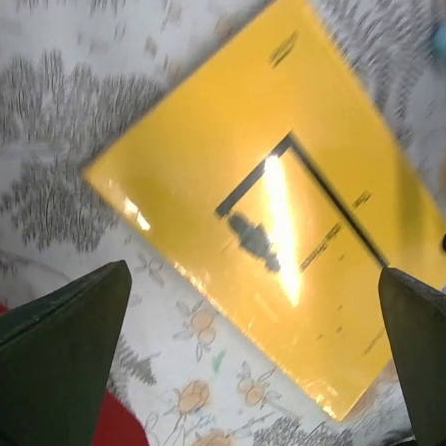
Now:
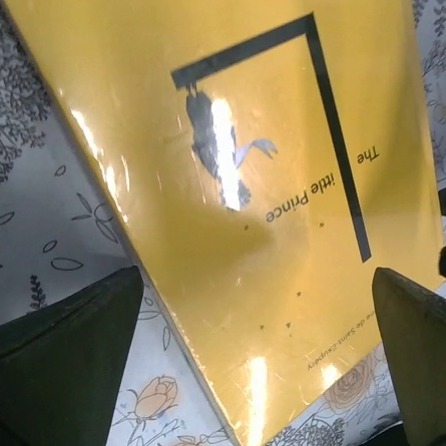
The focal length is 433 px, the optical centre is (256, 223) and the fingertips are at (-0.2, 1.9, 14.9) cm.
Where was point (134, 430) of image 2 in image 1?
[178, 420]
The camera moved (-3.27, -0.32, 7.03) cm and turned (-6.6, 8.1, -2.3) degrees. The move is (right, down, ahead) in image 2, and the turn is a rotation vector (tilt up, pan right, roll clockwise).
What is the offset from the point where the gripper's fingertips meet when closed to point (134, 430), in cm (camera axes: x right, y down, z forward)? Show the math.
Same point in image 1: (178, 420)
Lens distortion: small
Corrected for the turn = (178, 420) rotated by (6.6, -8.1, 2.3) degrees = (111, 364)
Shift in y = 364 − 430 = -66 px
Pixels from centre = 364 − 223 = 141 px
Depth = (focal length × move down − pixels from centre × move ahead) / shift = (433 × (-0.32) − 141 × 7.03) / (-66) = (-138.56 − 991.23) / (-66) = -1129.79 / (-66) = 17.1 cm
Right of the camera = (x − centre x) × depth / focal length = (134 − 256) × 17.1 / 433 = -4.8 cm
Down from the camera = (y − centre y) × depth / focal length = (430 − 223) × 17.1 / 433 = 8.2 cm
Offset = (right, down, depth) − fingertips = (-4.8, 8.2, 17.1) − (-0.2, 1.9, 14.9) = (-4.6, 6.3, 2.2) cm
If I closed now, would that point be between the fingertips? no
